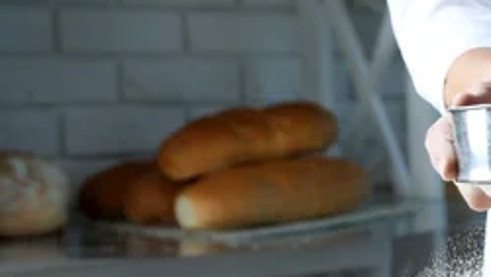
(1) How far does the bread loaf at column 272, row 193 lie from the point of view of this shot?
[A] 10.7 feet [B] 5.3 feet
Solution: A
